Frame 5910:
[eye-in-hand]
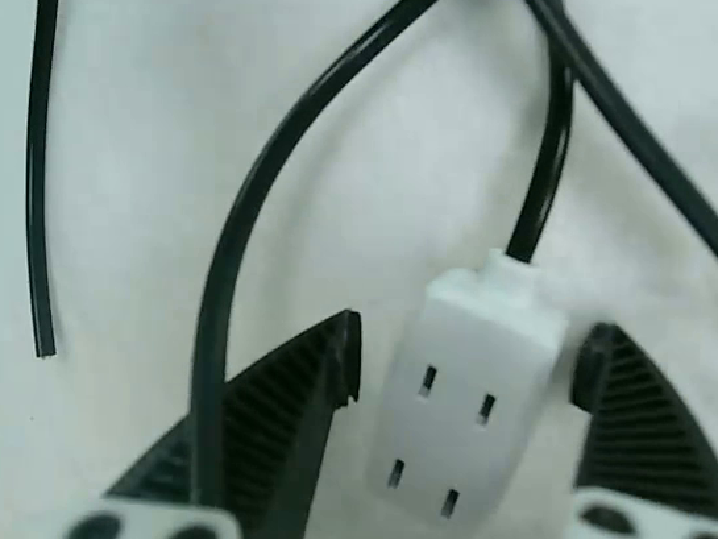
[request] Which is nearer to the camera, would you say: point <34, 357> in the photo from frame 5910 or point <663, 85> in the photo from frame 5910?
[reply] point <663, 85> in the photo from frame 5910
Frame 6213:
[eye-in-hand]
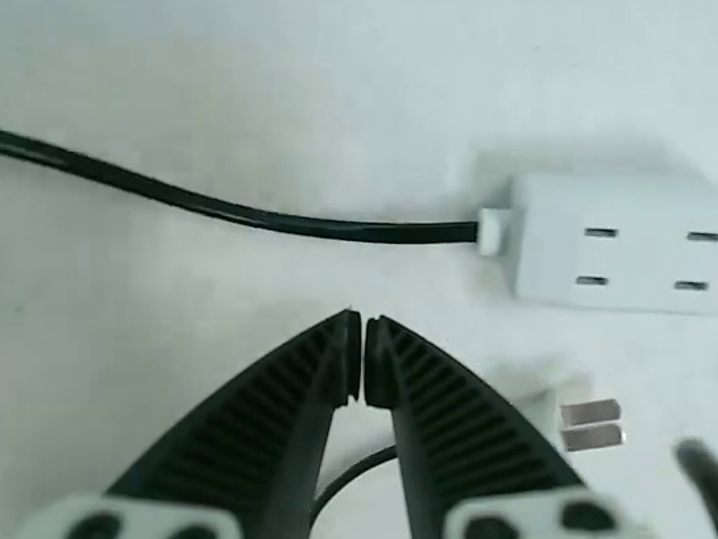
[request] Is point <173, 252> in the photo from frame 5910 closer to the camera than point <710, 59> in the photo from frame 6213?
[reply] no
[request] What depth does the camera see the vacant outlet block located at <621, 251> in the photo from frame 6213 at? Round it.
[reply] 15 centimetres
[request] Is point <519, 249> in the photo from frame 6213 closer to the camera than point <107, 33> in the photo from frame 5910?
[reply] yes
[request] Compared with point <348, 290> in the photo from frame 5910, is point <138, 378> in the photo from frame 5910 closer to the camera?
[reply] no
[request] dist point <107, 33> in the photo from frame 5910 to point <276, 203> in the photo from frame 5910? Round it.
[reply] 7 centimetres
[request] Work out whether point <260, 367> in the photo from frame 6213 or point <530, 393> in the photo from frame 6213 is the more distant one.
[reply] point <530, 393> in the photo from frame 6213
